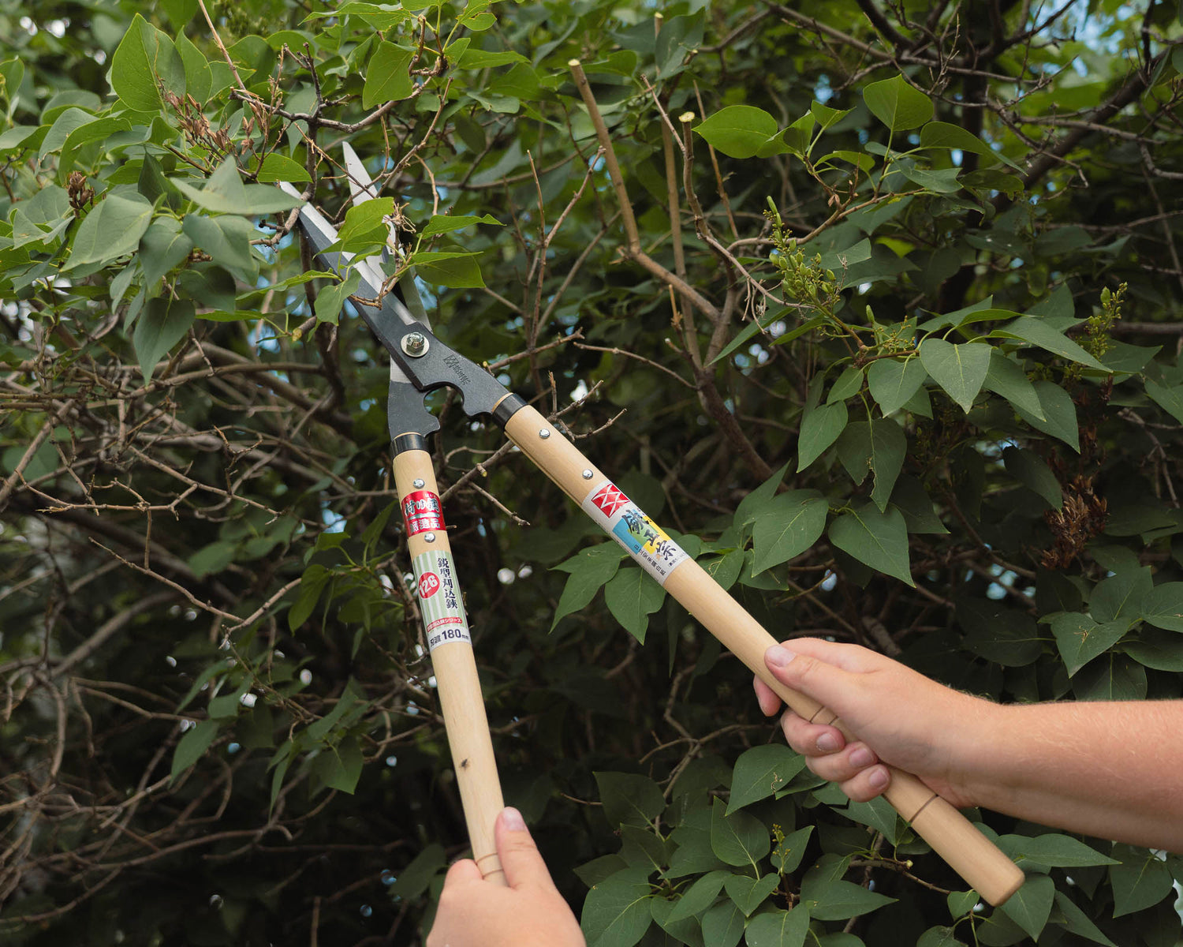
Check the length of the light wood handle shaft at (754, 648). Somewhere around 14.9 inches.
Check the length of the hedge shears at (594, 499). Somewhere around 22.3 inches.
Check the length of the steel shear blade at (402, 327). Somewhere around 7.0 inches.
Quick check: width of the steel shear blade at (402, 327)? roughly 1.1 inches
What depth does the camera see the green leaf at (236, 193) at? Roughly 23.2 inches from the viewpoint.
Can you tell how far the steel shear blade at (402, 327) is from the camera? Its depth is about 29.5 inches.
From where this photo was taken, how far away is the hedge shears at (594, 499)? Close to 28.1 inches.
